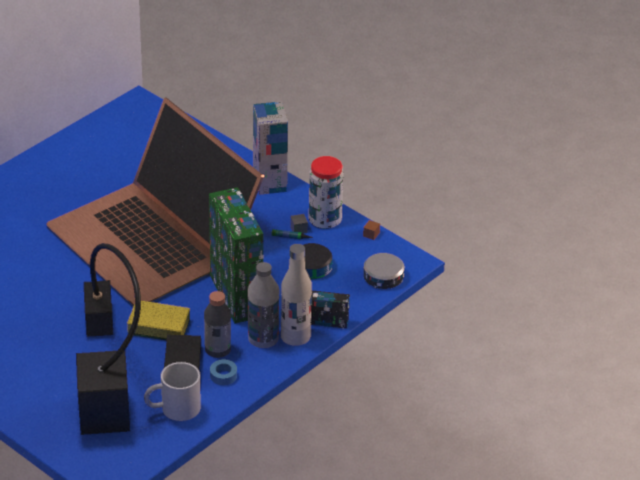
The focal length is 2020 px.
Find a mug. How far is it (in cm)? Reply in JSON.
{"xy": [178, 391], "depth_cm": 387.0}
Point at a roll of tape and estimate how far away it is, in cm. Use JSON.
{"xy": [225, 377], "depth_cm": 398.9}
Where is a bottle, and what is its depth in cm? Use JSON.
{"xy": [296, 300], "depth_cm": 401.5}
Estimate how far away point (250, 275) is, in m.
4.070
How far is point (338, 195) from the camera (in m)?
4.331
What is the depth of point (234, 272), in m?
4.050
